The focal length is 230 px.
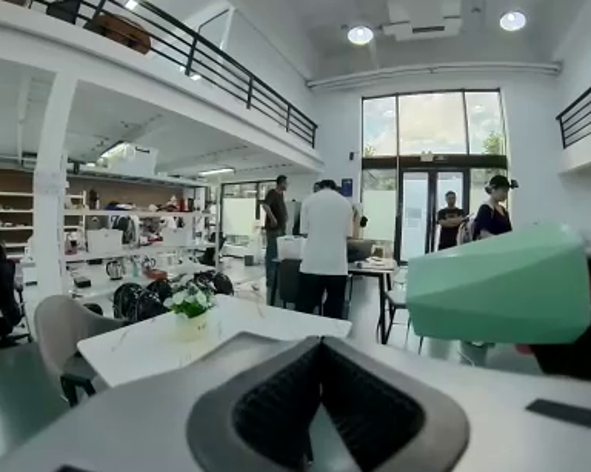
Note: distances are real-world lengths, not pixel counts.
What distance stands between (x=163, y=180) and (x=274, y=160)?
3.032m

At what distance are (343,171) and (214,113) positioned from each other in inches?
132.26

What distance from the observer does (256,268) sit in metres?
5.375

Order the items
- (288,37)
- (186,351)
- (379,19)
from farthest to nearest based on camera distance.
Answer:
(288,37) → (379,19) → (186,351)

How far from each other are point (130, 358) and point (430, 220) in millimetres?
5402

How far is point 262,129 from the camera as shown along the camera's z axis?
361.2 centimetres

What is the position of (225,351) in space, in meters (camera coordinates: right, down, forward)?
(-0.208, 0.339, 0.644)

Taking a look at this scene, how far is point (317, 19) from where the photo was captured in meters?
3.753

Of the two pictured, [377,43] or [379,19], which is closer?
[379,19]

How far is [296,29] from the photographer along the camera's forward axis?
162.56 inches

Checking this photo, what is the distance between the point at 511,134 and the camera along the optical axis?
3489mm

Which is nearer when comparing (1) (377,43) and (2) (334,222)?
(2) (334,222)

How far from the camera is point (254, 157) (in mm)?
5089

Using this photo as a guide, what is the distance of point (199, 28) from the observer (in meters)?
3.538

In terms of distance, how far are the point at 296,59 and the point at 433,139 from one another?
12.052 ft

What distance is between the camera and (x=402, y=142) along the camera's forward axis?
4779 mm

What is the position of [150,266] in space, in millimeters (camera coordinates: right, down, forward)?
(-1907, 416, 2828)
